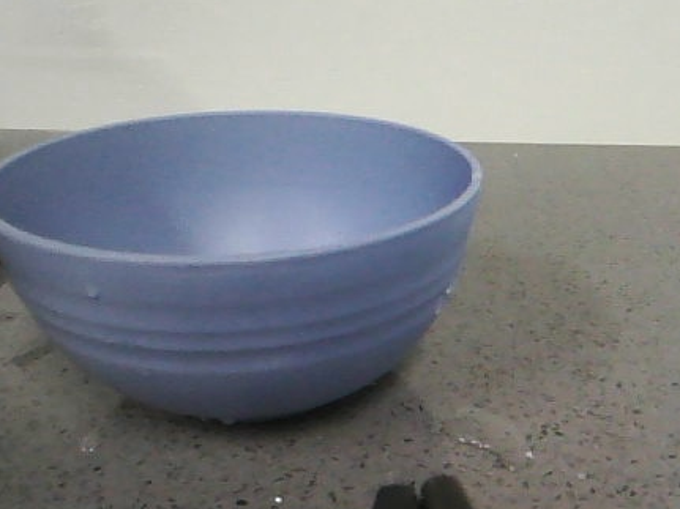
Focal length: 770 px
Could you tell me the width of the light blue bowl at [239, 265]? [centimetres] 12.2 cm.
